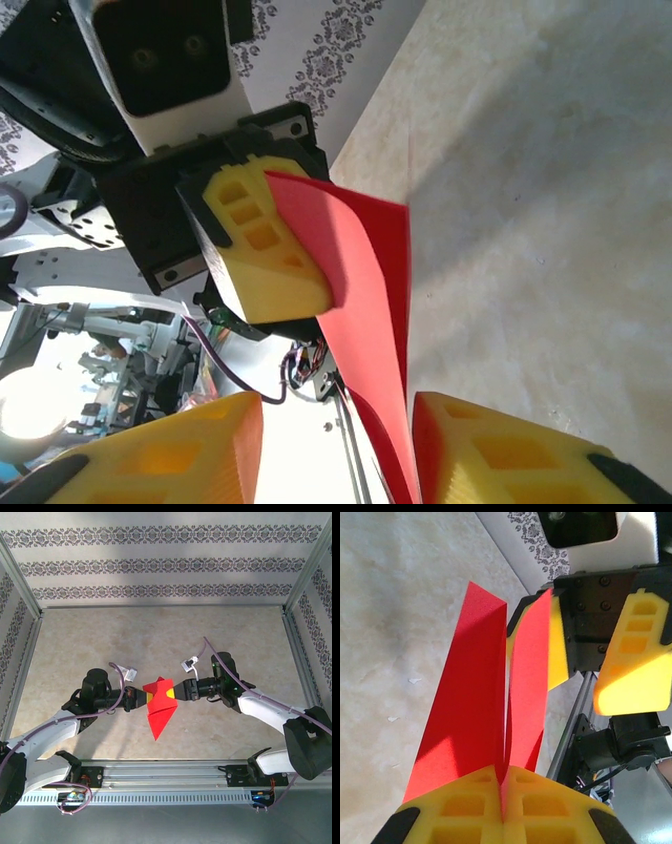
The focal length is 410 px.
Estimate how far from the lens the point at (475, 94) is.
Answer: ~39.1 centimetres.
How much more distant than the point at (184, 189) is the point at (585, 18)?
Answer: ~15.5 centimetres.
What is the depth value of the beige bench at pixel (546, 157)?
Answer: ~29.2 centimetres.
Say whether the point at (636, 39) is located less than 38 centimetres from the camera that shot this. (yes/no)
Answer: Yes.
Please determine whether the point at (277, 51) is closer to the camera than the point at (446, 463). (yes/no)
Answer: No.
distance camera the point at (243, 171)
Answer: ~15.4 centimetres.
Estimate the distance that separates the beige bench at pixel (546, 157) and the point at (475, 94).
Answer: ~13.2 centimetres.
